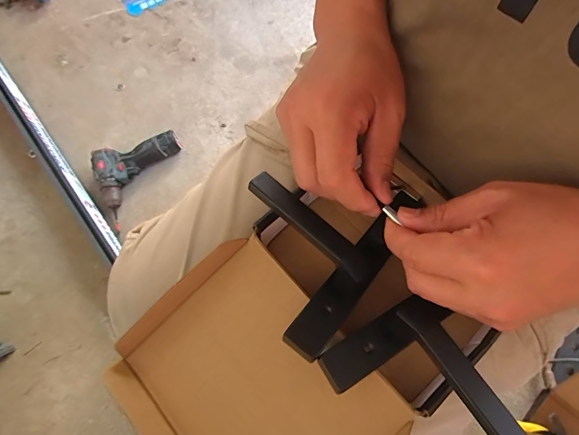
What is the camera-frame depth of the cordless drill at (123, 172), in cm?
90.2
